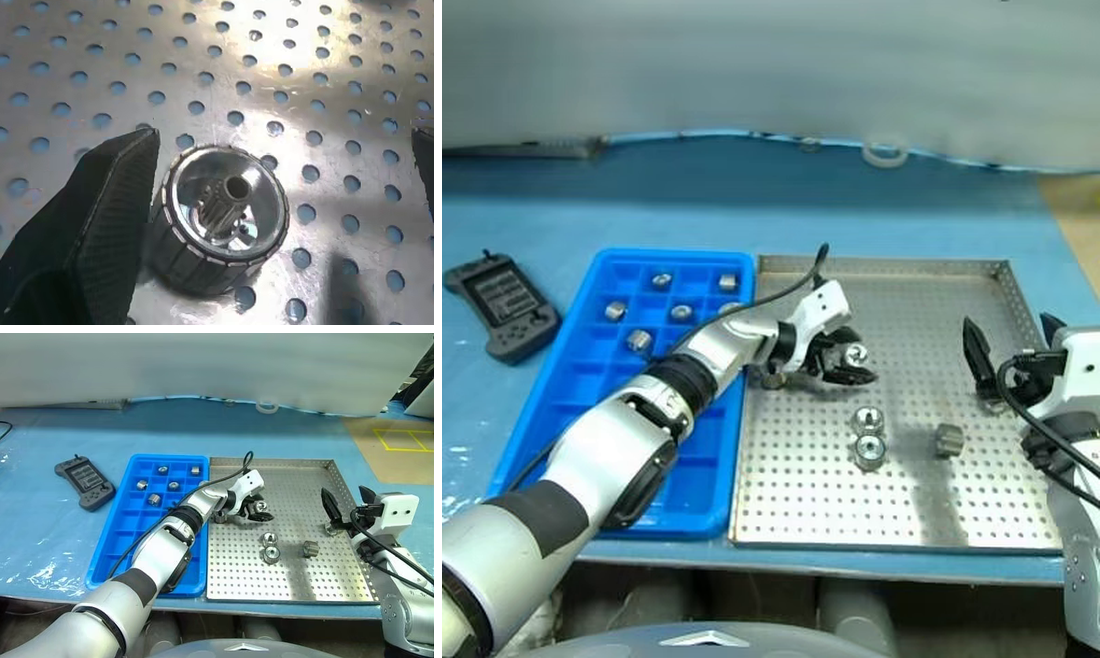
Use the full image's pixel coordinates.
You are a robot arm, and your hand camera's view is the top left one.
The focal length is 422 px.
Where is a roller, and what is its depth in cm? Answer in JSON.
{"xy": [217, 218], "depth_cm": 10.5}
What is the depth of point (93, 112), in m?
0.145
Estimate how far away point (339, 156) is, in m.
0.150
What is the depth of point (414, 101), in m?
0.170
